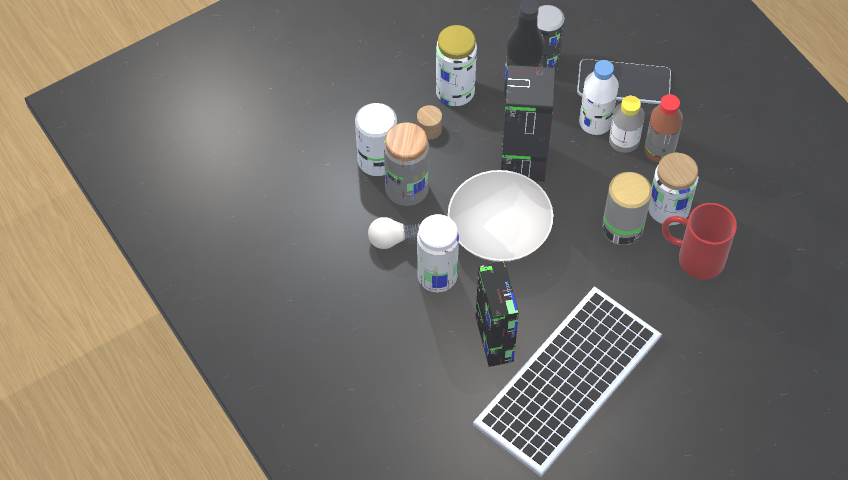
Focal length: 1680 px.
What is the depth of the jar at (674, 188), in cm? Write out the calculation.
Actual span ≈ 6.6 cm
Edges: (652, 183), (693, 193)
Apparent span = √((693 - 652)² + (193 - 183)²) = 42 px
Depth = focal length × actual span / apparent span = 1680 × 6.6 / 42 = 264.0 cm
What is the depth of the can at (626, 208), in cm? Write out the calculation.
Actual span ≈ 6.3 cm
Edges: (606, 204), (646, 212)
Apparent span = √((646 - 606)² + (212 - 204)²) = 41 px
Depth = focal length × actual span / apparent span = 1680 × 6.3 / 41 = 258.1 cm
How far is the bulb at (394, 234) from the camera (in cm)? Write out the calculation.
Actual span ≈ 7.0 cm
Edges: (368, 230), (411, 238)
Apparent span = √((411 - 368)² + (238 - 230)²) = 44 px
Depth = focal length × actual span / apparent span = 1680 × 7.0 / 44 = 267.3 cm
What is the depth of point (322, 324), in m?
2.603
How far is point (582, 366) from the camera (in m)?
2.549
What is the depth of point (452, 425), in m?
2.518
